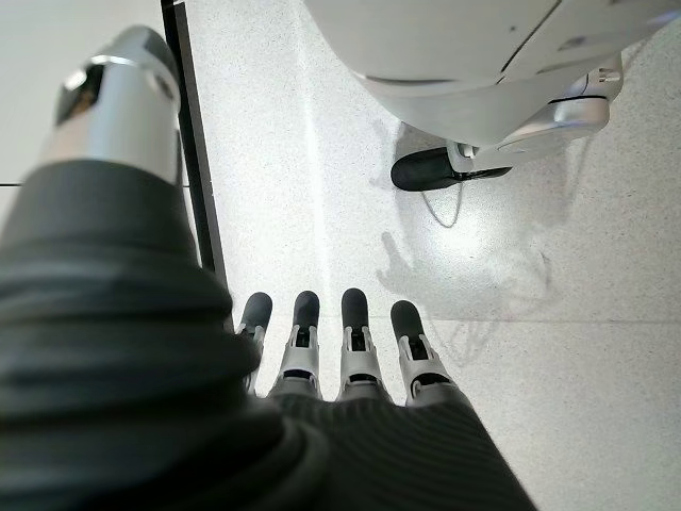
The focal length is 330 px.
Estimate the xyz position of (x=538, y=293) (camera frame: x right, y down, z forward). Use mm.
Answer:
(363, 95, 561)

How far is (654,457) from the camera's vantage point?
546mm

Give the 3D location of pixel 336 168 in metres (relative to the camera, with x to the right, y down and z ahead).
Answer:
(0.035, -0.131, 0.643)

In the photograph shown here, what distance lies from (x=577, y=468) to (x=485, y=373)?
209mm

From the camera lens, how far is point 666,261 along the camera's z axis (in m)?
0.51

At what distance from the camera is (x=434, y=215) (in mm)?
595

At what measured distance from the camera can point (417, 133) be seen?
586 mm

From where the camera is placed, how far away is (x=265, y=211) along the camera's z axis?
70.8 cm

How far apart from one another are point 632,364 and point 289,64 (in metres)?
0.78

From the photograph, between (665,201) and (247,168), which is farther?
(247,168)

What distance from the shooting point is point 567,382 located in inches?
22.38

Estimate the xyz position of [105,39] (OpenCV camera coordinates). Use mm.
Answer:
(-331, -304, 529)

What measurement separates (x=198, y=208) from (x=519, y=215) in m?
0.61

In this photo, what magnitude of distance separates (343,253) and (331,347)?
0.20 metres

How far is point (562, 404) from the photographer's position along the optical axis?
0.57 metres

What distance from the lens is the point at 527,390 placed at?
1.923 feet

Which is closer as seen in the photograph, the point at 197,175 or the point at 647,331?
the point at 647,331

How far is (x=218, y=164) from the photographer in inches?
28.86

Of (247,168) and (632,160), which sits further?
(247,168)

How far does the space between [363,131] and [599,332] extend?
511 millimetres

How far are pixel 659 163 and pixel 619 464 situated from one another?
488 millimetres
